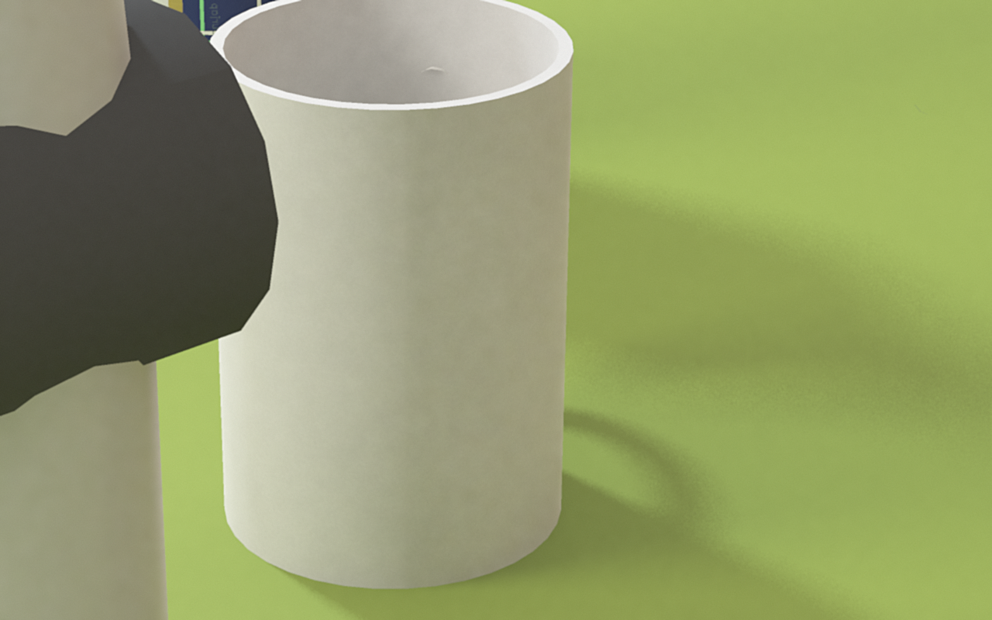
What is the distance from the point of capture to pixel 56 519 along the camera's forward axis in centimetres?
43.2

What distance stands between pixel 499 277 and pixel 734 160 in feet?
0.882

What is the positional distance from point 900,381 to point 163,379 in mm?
189

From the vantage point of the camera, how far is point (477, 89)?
2.013 feet

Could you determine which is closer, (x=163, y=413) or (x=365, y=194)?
(x=365, y=194)

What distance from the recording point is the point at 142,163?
41.5cm

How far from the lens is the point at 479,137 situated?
548 mm

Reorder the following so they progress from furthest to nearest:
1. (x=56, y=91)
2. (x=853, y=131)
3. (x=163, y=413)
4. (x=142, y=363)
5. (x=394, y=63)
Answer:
(x=853, y=131)
(x=163, y=413)
(x=394, y=63)
(x=142, y=363)
(x=56, y=91)

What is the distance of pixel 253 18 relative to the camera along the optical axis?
593 millimetres

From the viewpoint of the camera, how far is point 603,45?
0.915m

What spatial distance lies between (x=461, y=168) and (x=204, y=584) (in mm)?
114

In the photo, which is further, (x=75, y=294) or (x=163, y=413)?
(x=163, y=413)

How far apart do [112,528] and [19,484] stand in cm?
1.9

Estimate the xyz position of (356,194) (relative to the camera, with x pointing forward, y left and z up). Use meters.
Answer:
(0.549, 0.029, 0.024)

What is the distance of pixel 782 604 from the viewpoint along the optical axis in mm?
585

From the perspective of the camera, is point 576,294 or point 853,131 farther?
point 853,131

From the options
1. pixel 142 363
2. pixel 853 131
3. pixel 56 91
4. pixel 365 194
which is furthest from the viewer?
pixel 853 131

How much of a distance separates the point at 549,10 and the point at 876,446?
13.22 inches

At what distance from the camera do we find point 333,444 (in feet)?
1.887

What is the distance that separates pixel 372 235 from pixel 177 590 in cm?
9.6

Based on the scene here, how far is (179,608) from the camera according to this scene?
58.0 centimetres

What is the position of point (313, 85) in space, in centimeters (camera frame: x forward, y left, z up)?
(61.3, 4.2, 5.2)

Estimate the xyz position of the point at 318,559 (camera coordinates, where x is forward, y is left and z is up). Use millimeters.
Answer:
(589, 39, -55)
